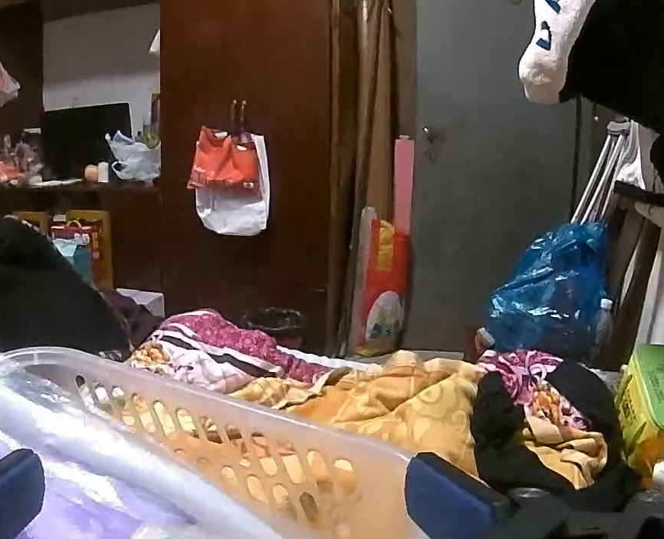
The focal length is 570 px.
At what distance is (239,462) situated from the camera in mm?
294

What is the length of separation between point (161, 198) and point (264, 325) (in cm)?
76.3

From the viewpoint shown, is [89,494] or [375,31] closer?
[89,494]

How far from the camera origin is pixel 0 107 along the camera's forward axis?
278.9 cm

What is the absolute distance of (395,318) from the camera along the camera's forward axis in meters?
2.649

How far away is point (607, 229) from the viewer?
61.28 inches

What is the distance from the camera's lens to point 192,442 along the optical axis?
0.991 feet

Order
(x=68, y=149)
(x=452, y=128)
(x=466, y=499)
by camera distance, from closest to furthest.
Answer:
(x=466, y=499), (x=452, y=128), (x=68, y=149)

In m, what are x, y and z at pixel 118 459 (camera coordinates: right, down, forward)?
(-0.102, 0.092, 0.252)

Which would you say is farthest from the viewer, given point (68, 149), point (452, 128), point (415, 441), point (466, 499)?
point (68, 149)

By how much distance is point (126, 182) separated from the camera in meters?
2.622

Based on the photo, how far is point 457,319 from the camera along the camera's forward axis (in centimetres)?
268.7

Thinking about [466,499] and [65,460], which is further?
[65,460]

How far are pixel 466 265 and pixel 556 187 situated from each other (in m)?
0.578

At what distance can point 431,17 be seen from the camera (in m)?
2.413

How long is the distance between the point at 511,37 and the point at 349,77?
0.786m

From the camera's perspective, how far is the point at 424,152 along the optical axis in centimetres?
256.3

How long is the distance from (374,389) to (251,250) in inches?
57.82

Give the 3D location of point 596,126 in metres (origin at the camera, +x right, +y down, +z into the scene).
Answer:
(1.261, -0.680, 2.421)

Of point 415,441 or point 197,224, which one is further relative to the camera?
point 197,224

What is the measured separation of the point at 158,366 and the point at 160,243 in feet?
5.031

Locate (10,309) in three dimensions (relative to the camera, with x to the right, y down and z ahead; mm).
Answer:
(-739, 83, 1168)

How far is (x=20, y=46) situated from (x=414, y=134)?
7.659ft
